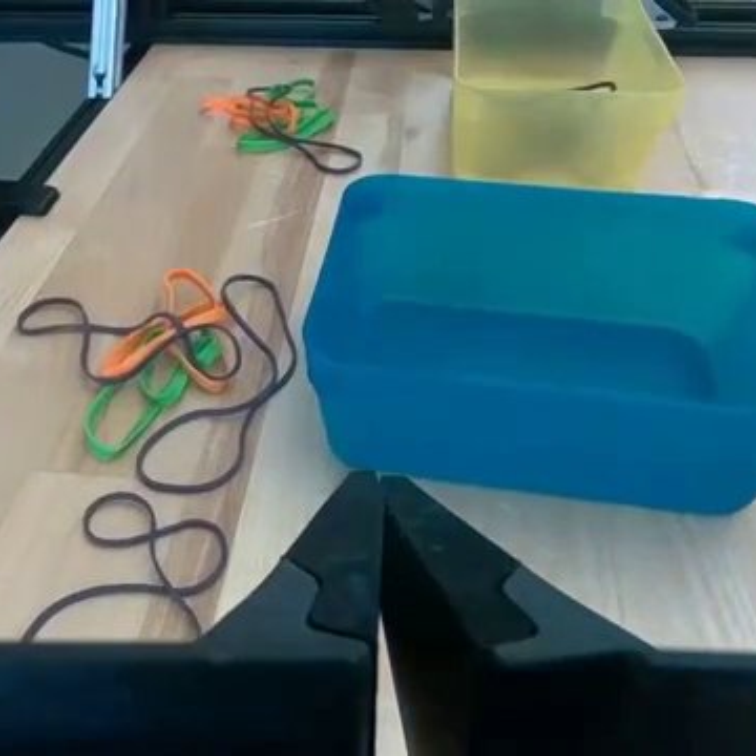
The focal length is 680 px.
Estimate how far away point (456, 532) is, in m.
0.082
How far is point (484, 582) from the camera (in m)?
0.069
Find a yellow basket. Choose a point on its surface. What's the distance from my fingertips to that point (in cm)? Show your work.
Where the fingertips would meet: pixel (384, 497), depth ≈ 10.9 cm
Yellow basket: pixel (540, 133), depth ≈ 39.2 cm
Forward = object depth - fingertip depth = 39.2 - 10.9 = 28.3 cm
Right of the fingertips ≈ 11.8 cm
Down from the fingertips ≈ -16.2 cm
Distance = √(forward² + right² + down²) = √(28.3² + 11.8² + (-16.2)²) = 34.7 cm
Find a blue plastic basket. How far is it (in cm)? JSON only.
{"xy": [574, 339], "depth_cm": 33.0}
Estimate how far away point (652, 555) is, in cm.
25.2
